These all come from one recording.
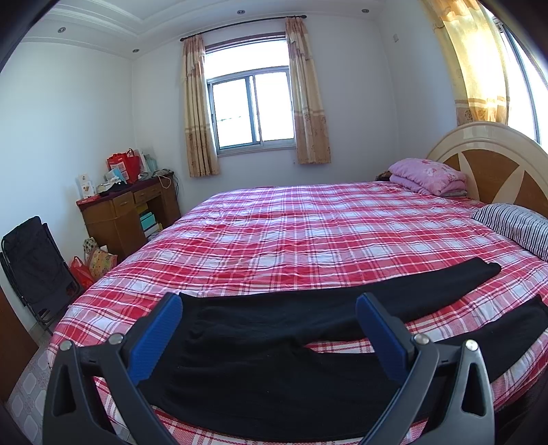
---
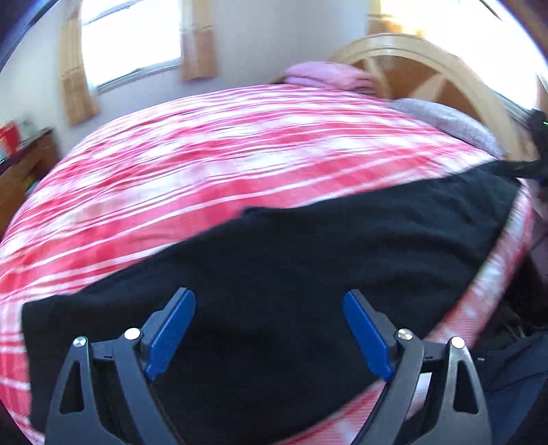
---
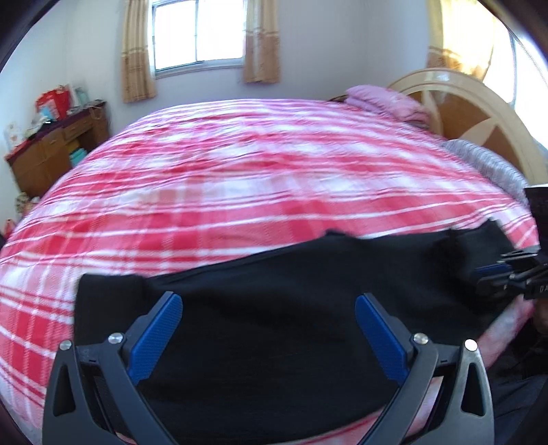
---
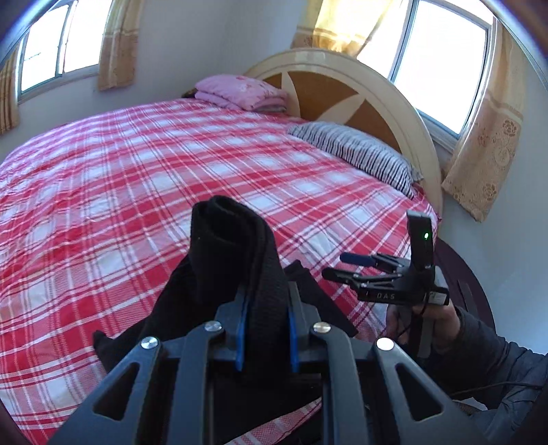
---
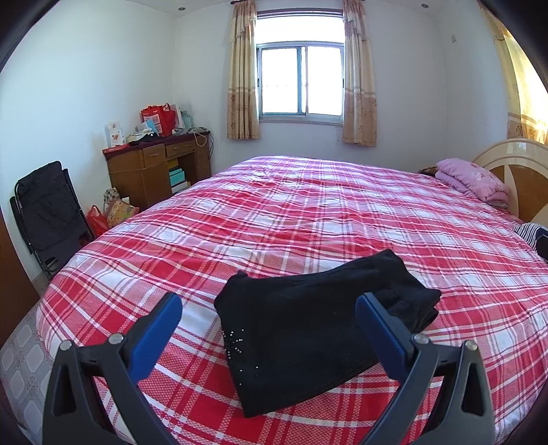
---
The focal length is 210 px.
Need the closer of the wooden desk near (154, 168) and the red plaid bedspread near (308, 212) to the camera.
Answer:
The red plaid bedspread
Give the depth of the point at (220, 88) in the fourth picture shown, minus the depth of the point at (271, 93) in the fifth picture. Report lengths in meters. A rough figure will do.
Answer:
-1.0 metres
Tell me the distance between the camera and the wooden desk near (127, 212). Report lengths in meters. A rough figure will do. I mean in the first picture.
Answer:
Approximately 1.6 metres
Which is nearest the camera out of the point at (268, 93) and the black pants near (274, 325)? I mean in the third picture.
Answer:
The black pants near (274, 325)
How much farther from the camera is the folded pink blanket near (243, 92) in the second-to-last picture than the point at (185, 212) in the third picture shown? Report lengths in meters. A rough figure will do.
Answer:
0.8 metres
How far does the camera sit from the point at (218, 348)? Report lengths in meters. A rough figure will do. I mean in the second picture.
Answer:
Approximately 0.1 metres
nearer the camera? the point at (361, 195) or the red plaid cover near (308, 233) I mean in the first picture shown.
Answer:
The red plaid cover near (308, 233)
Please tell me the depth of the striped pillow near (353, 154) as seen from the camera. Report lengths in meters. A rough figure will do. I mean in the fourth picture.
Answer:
Approximately 0.8 metres
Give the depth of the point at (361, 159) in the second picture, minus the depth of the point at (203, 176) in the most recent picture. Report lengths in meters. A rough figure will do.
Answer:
-2.0 metres
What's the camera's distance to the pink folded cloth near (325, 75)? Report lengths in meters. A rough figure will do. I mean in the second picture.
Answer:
Approximately 1.0 metres
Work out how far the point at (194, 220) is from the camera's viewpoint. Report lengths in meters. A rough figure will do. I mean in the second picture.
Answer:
Approximately 0.2 metres
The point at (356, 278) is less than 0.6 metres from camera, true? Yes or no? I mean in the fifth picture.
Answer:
Yes
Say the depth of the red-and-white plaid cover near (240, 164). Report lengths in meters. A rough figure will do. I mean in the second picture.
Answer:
Approximately 0.3 metres
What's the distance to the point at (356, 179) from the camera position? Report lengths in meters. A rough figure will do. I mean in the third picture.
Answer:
Approximately 0.3 metres
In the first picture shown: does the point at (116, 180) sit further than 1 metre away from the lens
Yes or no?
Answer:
Yes
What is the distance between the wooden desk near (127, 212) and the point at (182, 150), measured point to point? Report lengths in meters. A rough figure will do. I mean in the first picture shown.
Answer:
Approximately 1.1 metres
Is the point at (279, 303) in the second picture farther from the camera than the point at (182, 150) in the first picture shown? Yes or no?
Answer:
No
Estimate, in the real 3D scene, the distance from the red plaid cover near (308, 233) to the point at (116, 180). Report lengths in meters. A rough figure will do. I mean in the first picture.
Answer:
Approximately 2.0 metres
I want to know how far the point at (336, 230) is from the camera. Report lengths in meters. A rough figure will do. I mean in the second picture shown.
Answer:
Approximately 0.2 metres
